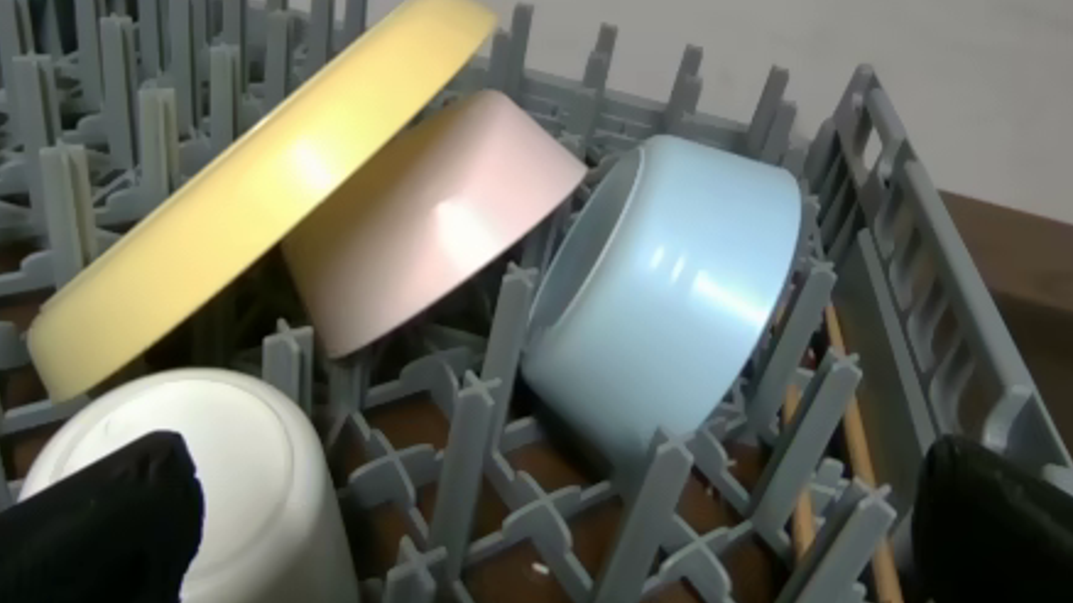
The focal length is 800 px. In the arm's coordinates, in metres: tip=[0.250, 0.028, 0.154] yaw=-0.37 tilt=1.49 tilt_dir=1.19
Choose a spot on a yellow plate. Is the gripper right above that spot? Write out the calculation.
Yellow plate: at (238, 207)
Going straight down, the gripper lands: below the picture
Error right in the picture: about -0.066 m
Error up in the picture: about 0.092 m
Picture right, in the arm's axes = (cos(yaw), sin(yaw)) = (cos(-0.37), sin(-0.37)) = (0.932, -0.362)
Picture up, in the arm's axes = (-sin(yaw), cos(yaw)) = (0.362, 0.932)
Move = error right * picture right + error up * picture up = -0.066 * (0.932, -0.362) + 0.092 * (0.362, 0.932) = (-0.028, 0.110) m
New position = tip + move = (0.250, 0.028) + (-0.028, 0.110) = (0.222, 0.138) m
Distance to move = sqrt((-0.028)^2 + 0.110^2) = 0.114 m
Lined up (within 0.02 m)? 0.114 >= 0.02, so no
